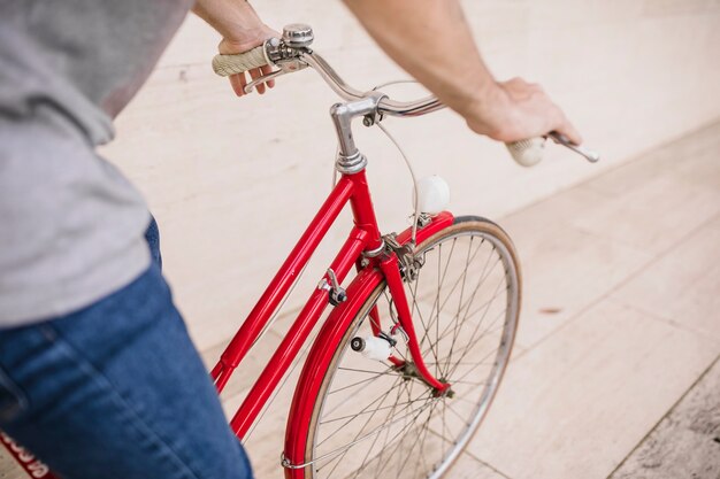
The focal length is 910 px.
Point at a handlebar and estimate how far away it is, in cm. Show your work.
Pixel: (303, 59)
Edges: (216, 55), (592, 162)
Size in the image = sqrt((592 - 216)^2 + (162 - 55)^2) = 391 px
Real size ≈ 57.4 cm
Depth = focal length * real size / size in the image = 910 * 57.4 / 391 = 133.6 cm
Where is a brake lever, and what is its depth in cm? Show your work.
Pixel: (276, 74)
Edges: (243, 89), (301, 61)
Size in the image = sqrt((301 - 243)^2 + (89 - 61)^2) = 64 px
Real size ≈ 9.8 cm
Depth = focal length * real size / size in the image = 910 * 9.8 / 64 = 139.3 cm
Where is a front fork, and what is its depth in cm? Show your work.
Pixel: (404, 323)
Edges: (381, 260), (438, 395)
Size in the image = sqrt((438 - 381)^2 + (395 - 260)^2) = 147 px
Real size ≈ 24.2 cm
Depth = focal length * real size / size in the image = 910 * 24.2 / 147 = 149.8 cm
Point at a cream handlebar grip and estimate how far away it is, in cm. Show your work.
Pixel: (239, 62)
Edges: (213, 68), (266, 56)
Size in the image = sqrt((266 - 213)^2 + (68 - 56)^2) = 54 px
Real size ≈ 8.3 cm
Depth = focal length * real size / size in the image = 910 * 8.3 / 54 = 139.9 cm
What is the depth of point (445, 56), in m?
1.062
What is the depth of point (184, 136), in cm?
198.5
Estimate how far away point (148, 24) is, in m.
0.976
